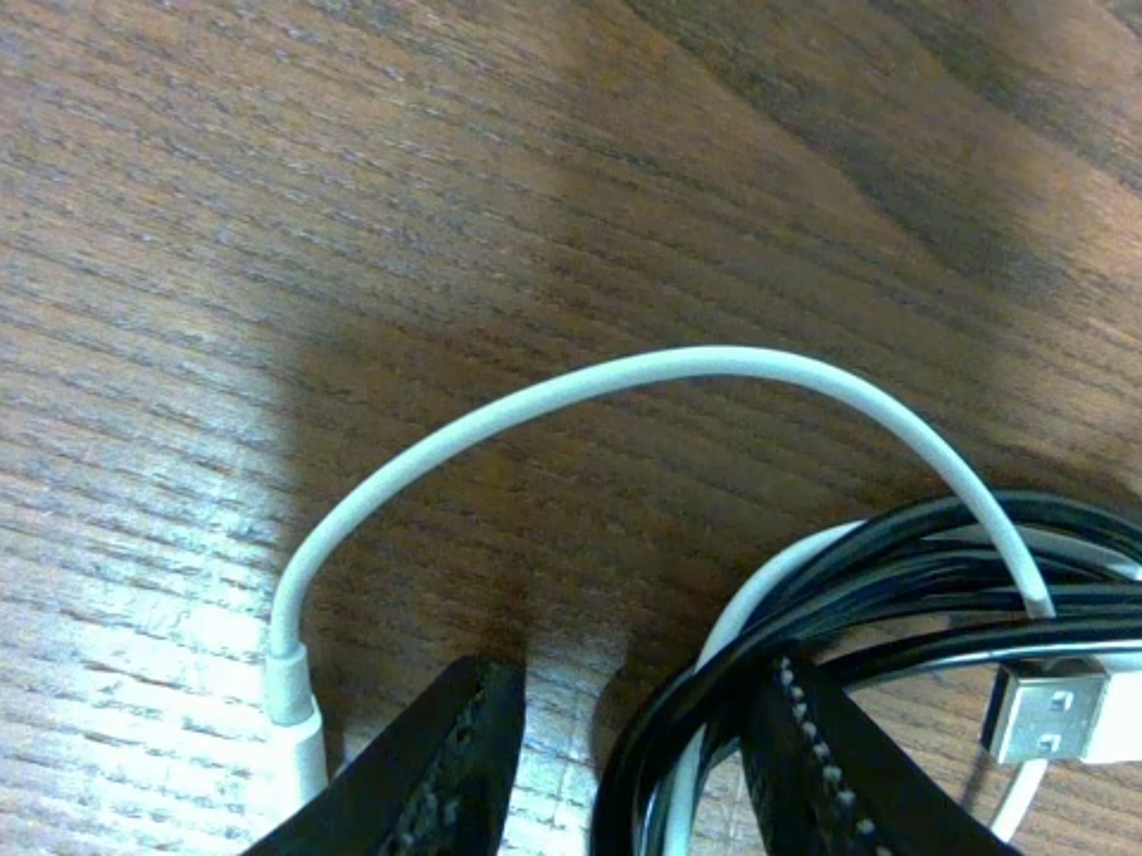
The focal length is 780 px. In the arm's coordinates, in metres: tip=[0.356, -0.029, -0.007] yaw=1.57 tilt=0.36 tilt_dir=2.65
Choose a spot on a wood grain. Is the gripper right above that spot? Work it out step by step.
Wood grain: pixel (265, 224)
Going straight down, the gripper lands at: (619, 680)
Gap right in the image ≈ -0.041 m
Gap up in the image ≈ 0.057 m
Image right, in the arm's axes = (cos(yaw), sin(yaw)) = (cos(1.57), sin(1.57)) = (0.001, 1.000)
Image up, in the arm's axes = (-sin(yaw), cos(yaw)) = (-1.000, 0.001)
Move = gap right × image right + gap up × image up = -0.041 × (0.001, 1.000) + 0.057 × (-1.000, 0.001) = (-0.057, -0.041) m
Goal = tip + move = (0.356, -0.029) + (-0.057, -0.041) = (0.299, -0.070) m
Length of the move = √((-0.057)² + (-0.041)²) = 0.070 m
Lined up (within 0.02 m)? 0.070 ≥ 0.02, so no
